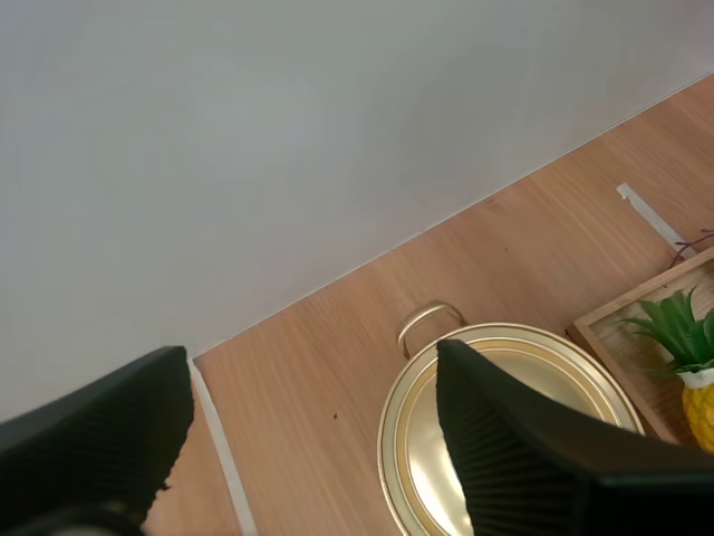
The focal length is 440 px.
- Of the point at (71,251) and the point at (52,137), which is a longer way from the camera?
- the point at (71,251)
- Between the point at (122,268) and the point at (52,137), what's the distance?
- 106 millimeters
- Estimate the real-world distance between the point at (51,214) and the point at (71,251).
- 32 millimeters
- Check if the point at (508,449) is closer to camera than the point at (122,268).
- yes
- Looking at this photo, what's the depth of the point at (582,371)?
- 293 millimeters
- Could you estimate how far the point at (51,214) is from the camera?
- 218 millimeters
- Tell me the distance from the viewpoint to the point at (286,107).
- 233 millimeters
- How much distance lies between the point at (582,371) and the point at (508,449), point to point?
- 255 millimeters
